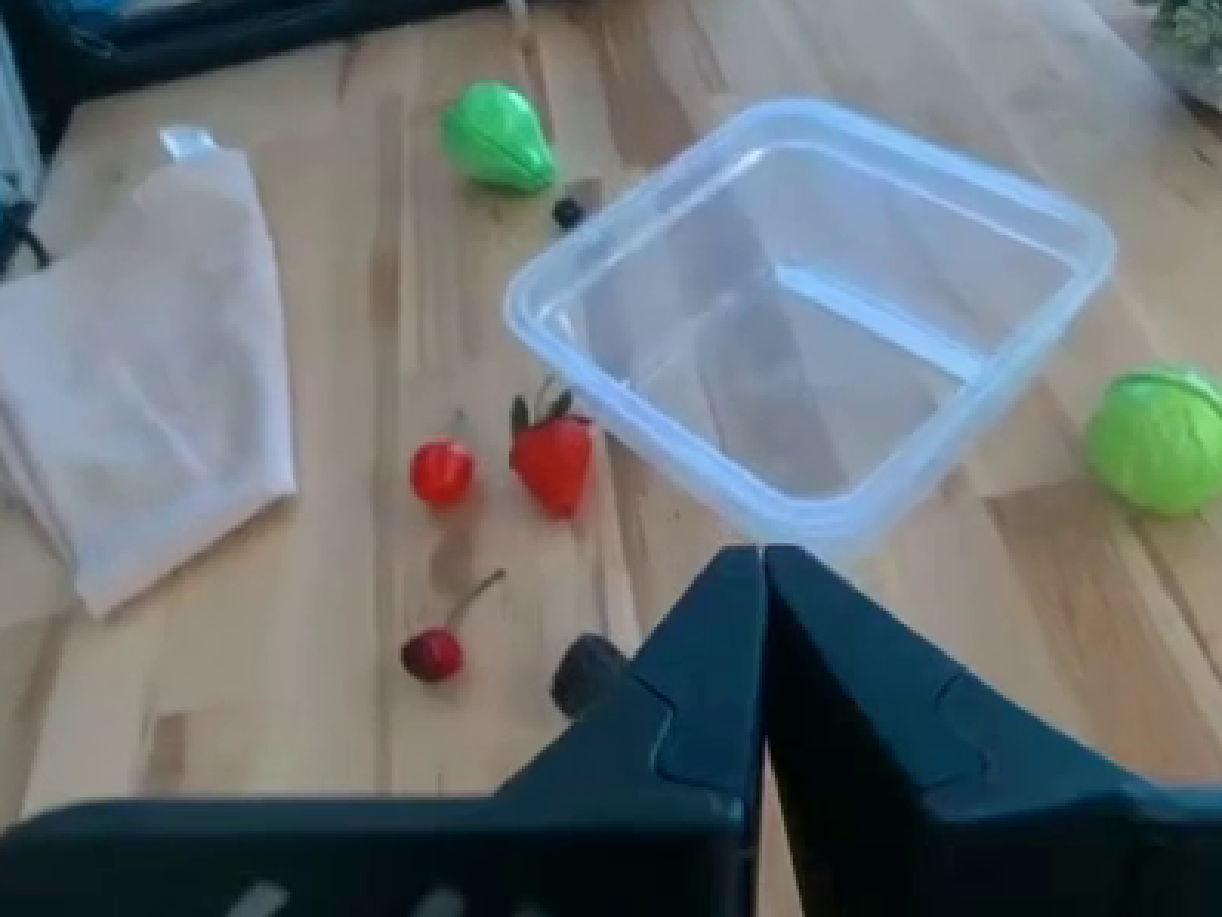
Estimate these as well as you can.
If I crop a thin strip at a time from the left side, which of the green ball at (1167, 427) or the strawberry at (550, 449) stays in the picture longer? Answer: the green ball
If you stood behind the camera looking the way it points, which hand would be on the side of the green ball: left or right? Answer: right
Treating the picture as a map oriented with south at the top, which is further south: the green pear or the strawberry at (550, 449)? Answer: the green pear
